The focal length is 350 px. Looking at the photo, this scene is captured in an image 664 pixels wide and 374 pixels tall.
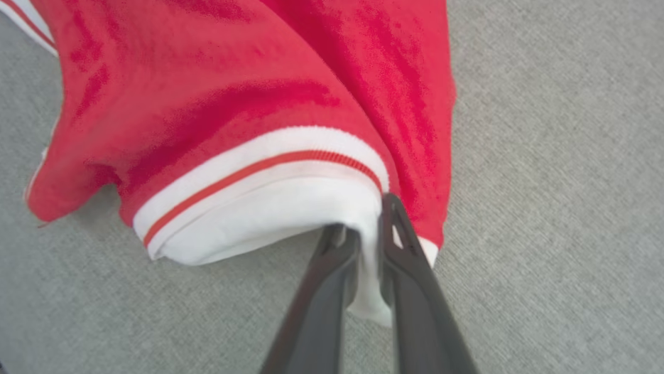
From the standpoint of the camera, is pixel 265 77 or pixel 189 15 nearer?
pixel 265 77

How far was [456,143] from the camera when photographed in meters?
0.156

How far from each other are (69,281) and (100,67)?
9.5 centimetres

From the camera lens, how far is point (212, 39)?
0.134 metres

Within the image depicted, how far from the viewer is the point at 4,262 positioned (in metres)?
0.163

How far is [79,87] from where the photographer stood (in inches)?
6.12

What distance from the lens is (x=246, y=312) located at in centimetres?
15.0

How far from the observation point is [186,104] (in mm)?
121

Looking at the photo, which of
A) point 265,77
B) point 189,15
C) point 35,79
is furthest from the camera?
point 35,79

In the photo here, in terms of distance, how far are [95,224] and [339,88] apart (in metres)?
0.124

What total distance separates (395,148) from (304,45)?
0.053m

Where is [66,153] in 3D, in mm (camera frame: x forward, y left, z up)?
(145, 107, 13)

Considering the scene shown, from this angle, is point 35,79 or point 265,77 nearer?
point 265,77

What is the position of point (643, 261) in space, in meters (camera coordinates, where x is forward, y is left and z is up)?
(0.147, -0.141, -0.034)

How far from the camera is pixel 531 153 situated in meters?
0.155

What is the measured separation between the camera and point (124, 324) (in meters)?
0.155

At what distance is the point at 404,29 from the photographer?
137mm

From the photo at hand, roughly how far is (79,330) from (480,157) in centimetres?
19.2

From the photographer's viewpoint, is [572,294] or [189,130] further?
[572,294]

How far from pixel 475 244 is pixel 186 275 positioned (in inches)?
4.90

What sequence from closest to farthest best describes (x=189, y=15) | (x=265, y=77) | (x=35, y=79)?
(x=265, y=77), (x=189, y=15), (x=35, y=79)

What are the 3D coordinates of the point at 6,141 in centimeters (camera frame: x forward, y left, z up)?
(16.8, 15.4, 2.1)

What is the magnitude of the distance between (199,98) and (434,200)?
0.315 feet
